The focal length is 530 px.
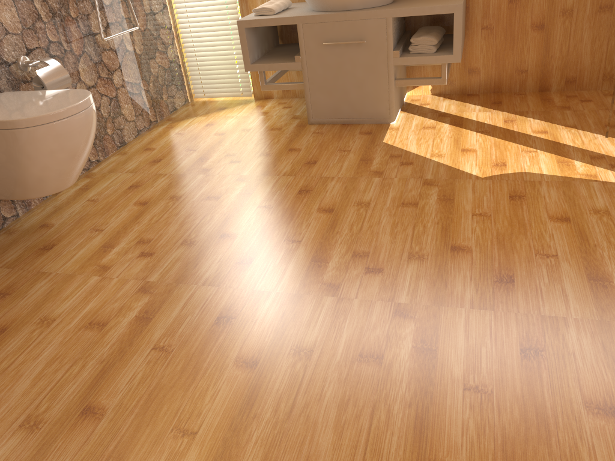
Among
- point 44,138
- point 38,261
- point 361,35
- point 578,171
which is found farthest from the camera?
point 361,35

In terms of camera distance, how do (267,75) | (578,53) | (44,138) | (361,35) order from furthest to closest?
(267,75) > (578,53) > (361,35) > (44,138)

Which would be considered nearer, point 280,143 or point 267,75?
point 280,143

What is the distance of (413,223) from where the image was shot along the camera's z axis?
6.27ft

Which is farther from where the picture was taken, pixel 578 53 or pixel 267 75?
pixel 267 75

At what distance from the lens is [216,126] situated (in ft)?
10.2

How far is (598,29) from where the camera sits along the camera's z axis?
2779 millimetres

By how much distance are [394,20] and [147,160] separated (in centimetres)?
144

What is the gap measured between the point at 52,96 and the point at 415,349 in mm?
1625

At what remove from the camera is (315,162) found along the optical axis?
2.50m

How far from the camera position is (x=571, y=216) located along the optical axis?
1.84 metres

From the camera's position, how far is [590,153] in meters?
2.25

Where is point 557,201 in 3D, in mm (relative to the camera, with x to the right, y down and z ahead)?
(909, -106, 1936)

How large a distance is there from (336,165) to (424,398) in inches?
54.8

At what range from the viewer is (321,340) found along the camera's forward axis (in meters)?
1.44

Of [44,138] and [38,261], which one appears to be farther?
[38,261]

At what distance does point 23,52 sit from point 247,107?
1391mm

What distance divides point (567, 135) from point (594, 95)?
2.05 ft

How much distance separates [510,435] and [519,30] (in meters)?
2.44

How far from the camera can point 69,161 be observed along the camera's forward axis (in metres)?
1.97

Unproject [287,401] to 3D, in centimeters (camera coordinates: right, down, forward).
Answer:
(-5, 41, 127)

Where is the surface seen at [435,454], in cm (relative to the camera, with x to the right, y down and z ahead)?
(26, 46, 110)

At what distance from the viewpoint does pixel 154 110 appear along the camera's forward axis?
321 cm
